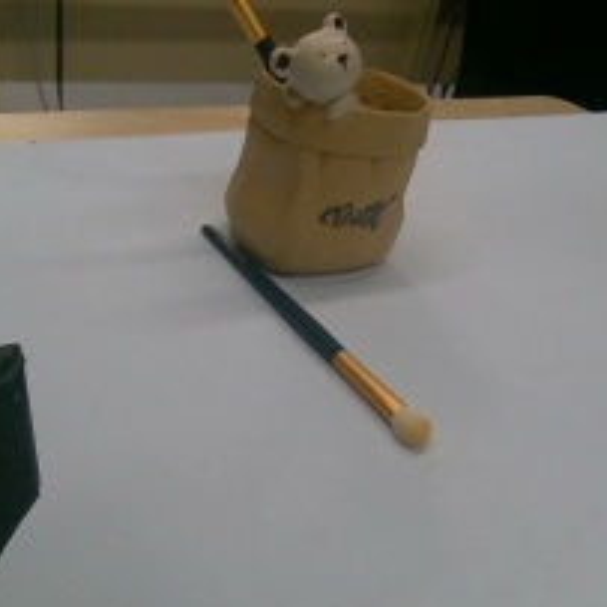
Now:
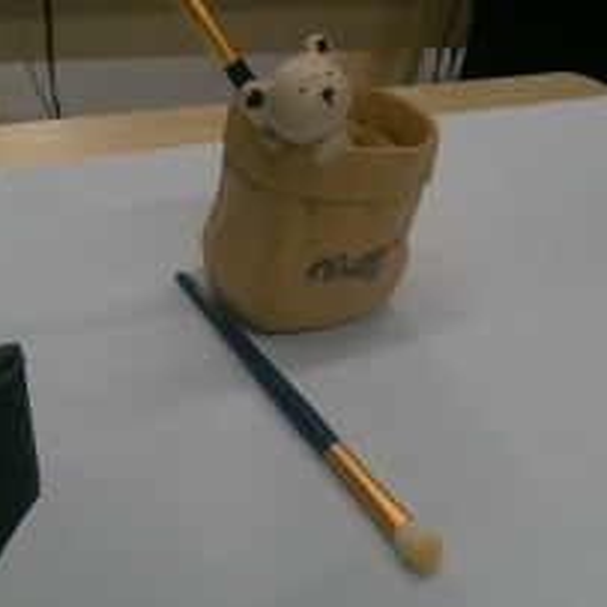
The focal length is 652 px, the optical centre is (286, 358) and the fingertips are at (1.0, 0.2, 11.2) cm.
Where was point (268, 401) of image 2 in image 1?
[283, 322]
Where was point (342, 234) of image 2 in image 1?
[349, 185]
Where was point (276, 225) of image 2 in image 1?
[294, 175]
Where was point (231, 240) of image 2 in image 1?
[254, 192]
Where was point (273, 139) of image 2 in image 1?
[296, 98]
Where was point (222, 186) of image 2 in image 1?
[246, 148]
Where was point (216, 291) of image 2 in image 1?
[238, 239]
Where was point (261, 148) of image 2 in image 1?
[285, 106]
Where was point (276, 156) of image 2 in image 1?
[297, 113]
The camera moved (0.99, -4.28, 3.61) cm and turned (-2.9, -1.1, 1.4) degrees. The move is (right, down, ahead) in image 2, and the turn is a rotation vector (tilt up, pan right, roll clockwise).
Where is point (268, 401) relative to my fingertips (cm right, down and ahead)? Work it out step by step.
In image 1: (283, 322)
Lens distortion: small
Without the rotation = (283, 322) rotated by (2.9, 1.1, -1.4) degrees = (294, 289)
Disparity in y = 289 - 401 = -112 px
Pixels from centre = 289 - 358 = -69 px
Depth = (focal length * move down - pixels from centre * move ahead) / disparity = (652 * (-4.28) - (-69) * 3.61) / (-112) = (-2790.56 - (-249.09)) / (-112) = -2541.47 / (-112) = 22.7 cm
Right of the camera = (x - centre x) * depth / focal length = (268 - 286) * 22.7 / 652 = -0.6 cm
Down from the camera = (y - centre y) * depth / focal length = (401 - 358) * 22.7 / 652 = 1.5 cm
From the fingertips = (right, down, depth) - fingertips = (-0.6, 1.5, 22.7) - (1.0, 0.2, 11.2) = (-1.6, 1.3, 11.5) cm
Between the fingers? no
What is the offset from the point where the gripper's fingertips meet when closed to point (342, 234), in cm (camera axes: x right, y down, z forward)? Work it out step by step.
In image 1: (349, 185)
Lens distortion: small
Without the rotation = (349, 185) rotated by (2.9, 1.1, -1.4) degrees = (358, 147)
Disparity in y = 147 - 234 = -87 px
Pixels from centre = 147 - 358 = -211 px
Depth = (focal length * move down - pixels from centre * move ahead) / disparity = (652 * (-4.28) - (-211) * 3.61) / (-87) = (-2790.56 - (-761.71)) / (-87) = -2028.85 / (-87) = 23.3 cm
Right of the camera = (x - centre x) * depth / focal length = (342 - 286) * 23.3 / 652 = 2.0 cm
Down from the camera = (y - centre y) * depth / focal length = (234 - 358) * 23.3 / 652 = -4.4 cm
From the fingertips = (right, down, depth) - fingertips = (2.0, -4.4, 23.3) - (1.0, 0.2, 11.2) = (1.0, -4.6, 12.1) cm
Between the fingers? no
